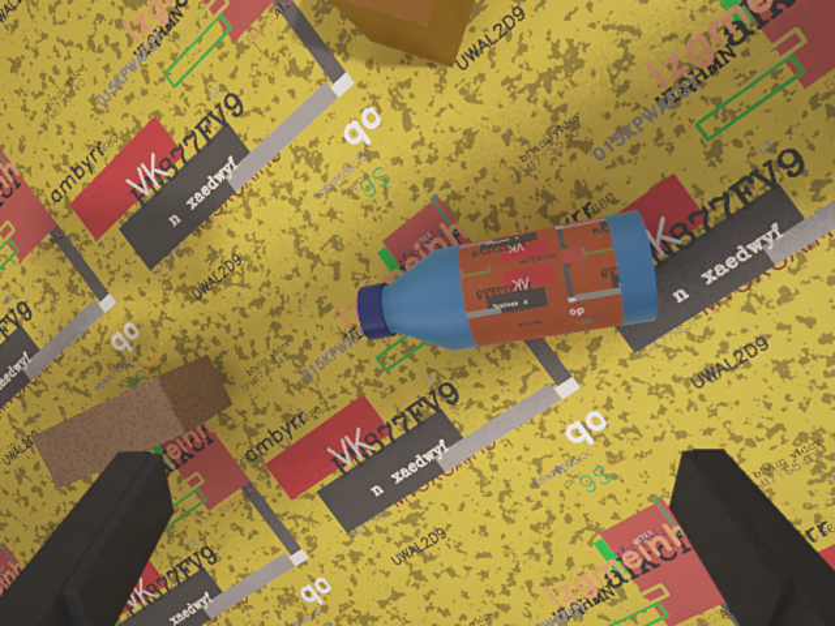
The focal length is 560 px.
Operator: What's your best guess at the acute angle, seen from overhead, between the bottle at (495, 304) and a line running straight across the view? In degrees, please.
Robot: 12
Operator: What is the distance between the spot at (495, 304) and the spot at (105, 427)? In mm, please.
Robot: 241
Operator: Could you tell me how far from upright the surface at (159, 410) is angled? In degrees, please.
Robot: 90
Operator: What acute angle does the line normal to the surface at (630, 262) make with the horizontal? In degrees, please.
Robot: 78
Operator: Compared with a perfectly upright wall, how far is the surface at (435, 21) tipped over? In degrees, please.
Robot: 1
